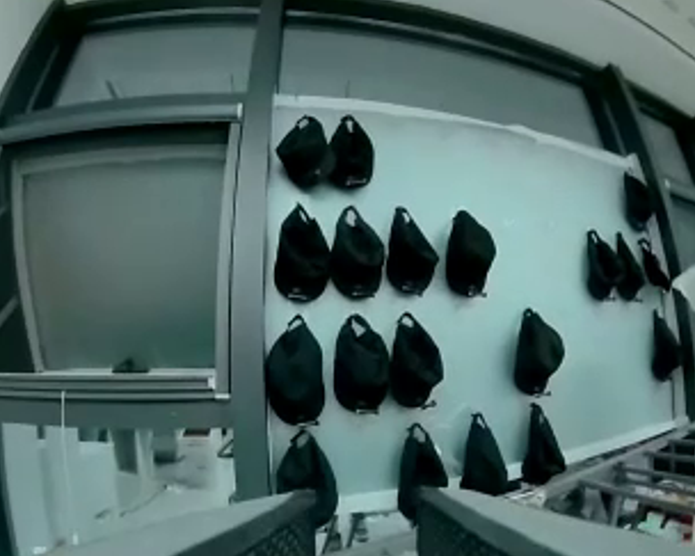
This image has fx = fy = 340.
closest between the point at (446, 191) and the point at (312, 303): The point at (312, 303)
which farther the point at (453, 115) vs the point at (574, 415): The point at (453, 115)
farther from camera (the point at (593, 161) vs the point at (58, 296)): The point at (593, 161)
the point at (513, 406) z distance from camera: 95cm
direct distance the point at (513, 406)–the point at (58, 296): 151cm
est. distance the point at (446, 191) to the point at (312, 303): 59cm
